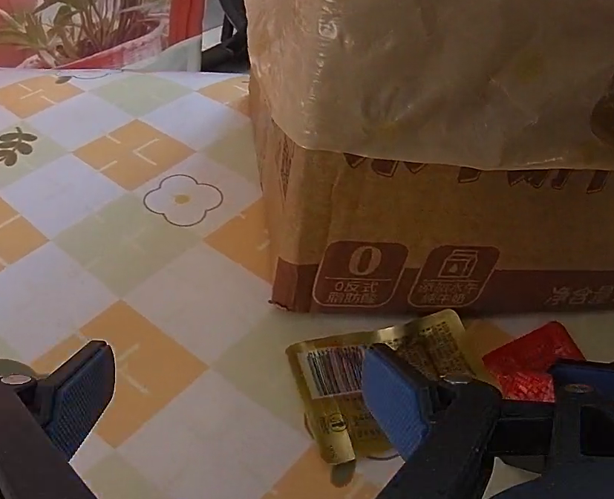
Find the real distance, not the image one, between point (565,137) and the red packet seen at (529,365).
114 millimeters

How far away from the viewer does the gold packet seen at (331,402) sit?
224 millimeters

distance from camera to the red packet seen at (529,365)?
250 millimeters

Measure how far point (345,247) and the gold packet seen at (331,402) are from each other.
64 millimeters

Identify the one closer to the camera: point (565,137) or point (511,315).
point (565,137)

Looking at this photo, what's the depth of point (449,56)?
164 millimeters

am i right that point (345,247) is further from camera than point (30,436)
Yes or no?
yes

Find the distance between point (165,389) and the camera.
220 millimeters

